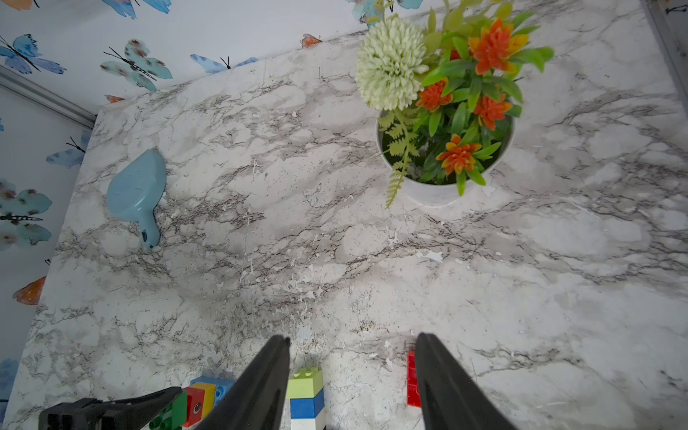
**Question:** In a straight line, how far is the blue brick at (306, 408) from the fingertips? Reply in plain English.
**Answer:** The separation between the fingertips and the blue brick at (306, 408) measures 24.9 cm.

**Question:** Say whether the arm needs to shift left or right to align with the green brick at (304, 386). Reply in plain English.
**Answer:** For alignment with the green brick at (304, 386), the direction of travel is left.

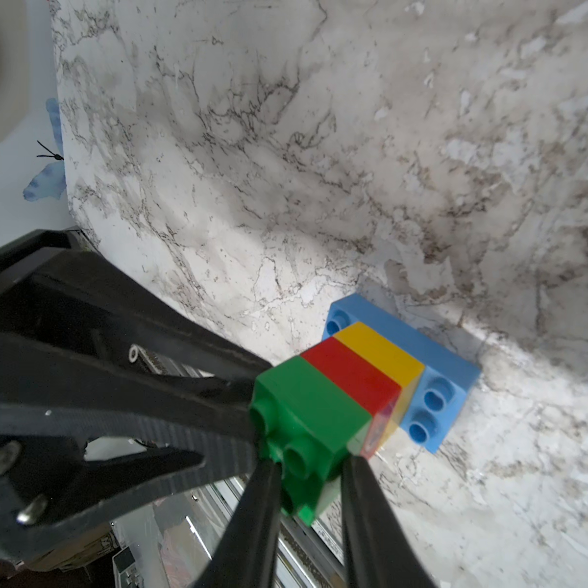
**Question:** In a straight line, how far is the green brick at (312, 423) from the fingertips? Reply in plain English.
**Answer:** The separation between the fingertips and the green brick at (312, 423) measures 1.8 cm.

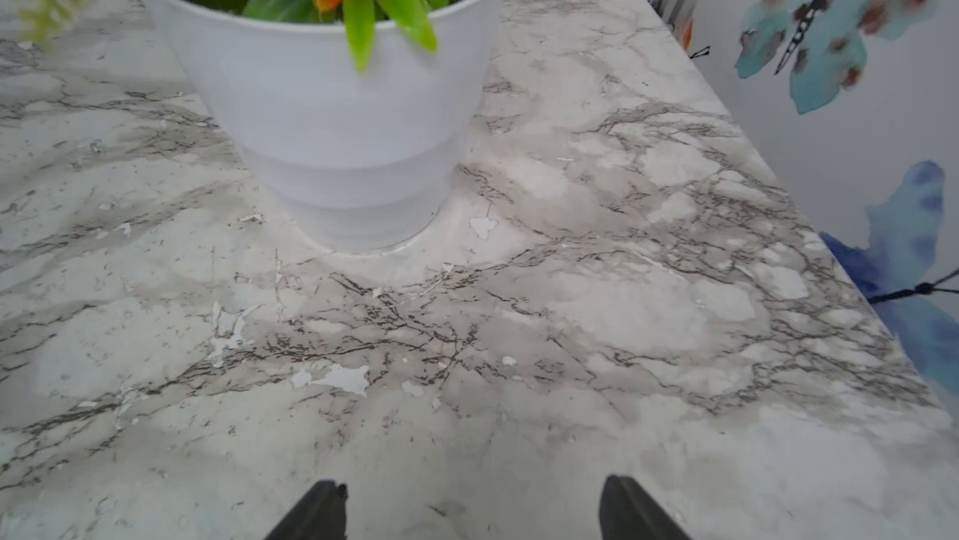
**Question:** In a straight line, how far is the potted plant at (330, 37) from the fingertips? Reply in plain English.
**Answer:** The separation between the fingertips and the potted plant at (330, 37) measures 11.9 cm.

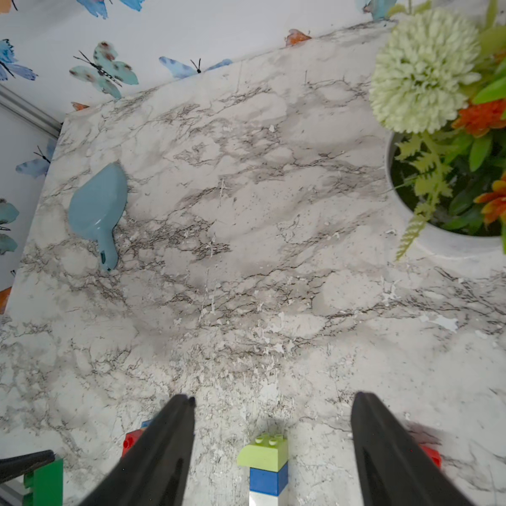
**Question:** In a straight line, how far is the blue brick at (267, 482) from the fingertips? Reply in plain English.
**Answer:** The separation between the fingertips and the blue brick at (267, 482) measures 24.7 cm.

